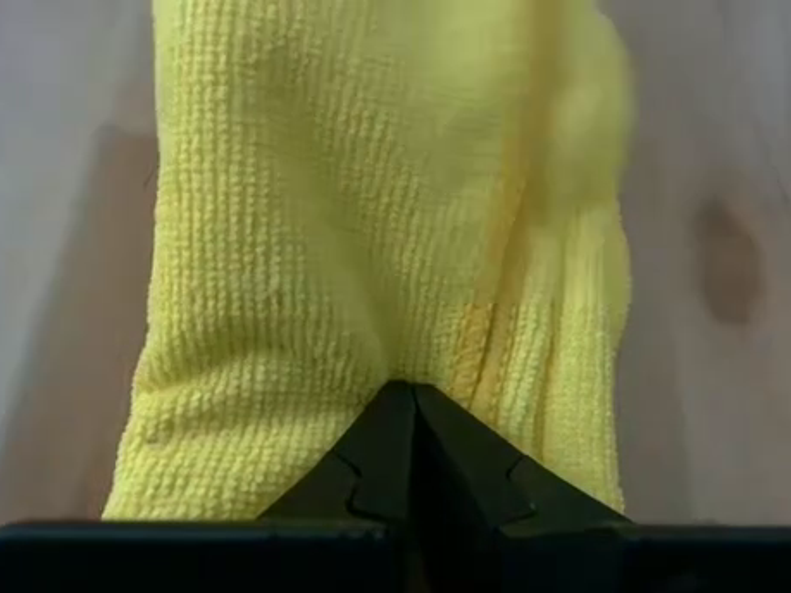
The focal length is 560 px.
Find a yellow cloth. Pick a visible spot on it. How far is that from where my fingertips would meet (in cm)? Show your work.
Where the fingertips would meet: at (419, 414), depth ≈ 11.0 cm
Yellow cloth: at (388, 247), depth ≈ 11.5 cm
Ahead = object depth - fingertip depth = 11.5 - 11.0 = 0.5 cm
Right of the fingertips ≈ -0.6 cm
Down from the fingertips ≈ -3.3 cm
Total distance = √(ahead² + right² + down²) = √(0.5² + (-0.6)² + (-3.3)²) = 3.4 cm
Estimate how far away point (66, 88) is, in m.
0.113
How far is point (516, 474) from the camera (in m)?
0.069
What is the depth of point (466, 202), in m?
0.117
